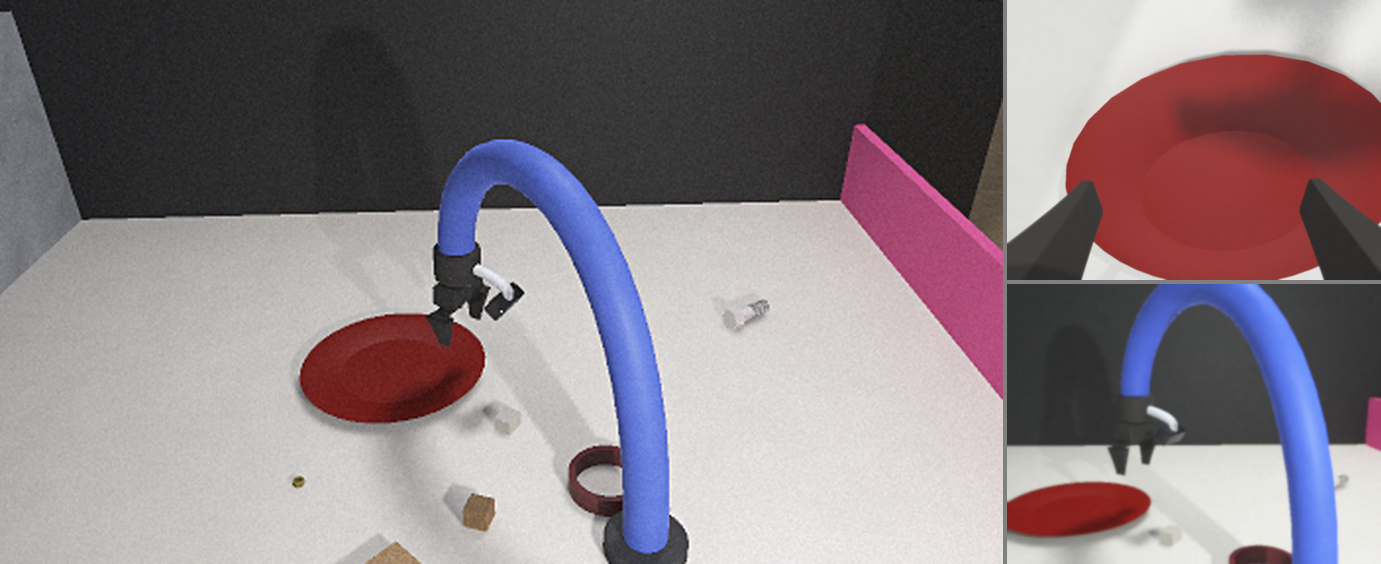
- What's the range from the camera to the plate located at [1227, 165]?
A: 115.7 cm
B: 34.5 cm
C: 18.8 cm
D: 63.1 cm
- C: 18.8 cm
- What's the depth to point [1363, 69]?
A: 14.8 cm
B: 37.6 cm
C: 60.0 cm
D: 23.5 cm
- A: 14.8 cm
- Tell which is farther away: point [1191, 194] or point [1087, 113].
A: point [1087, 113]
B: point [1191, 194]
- B: point [1191, 194]
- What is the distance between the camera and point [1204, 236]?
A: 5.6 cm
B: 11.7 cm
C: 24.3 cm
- C: 24.3 cm
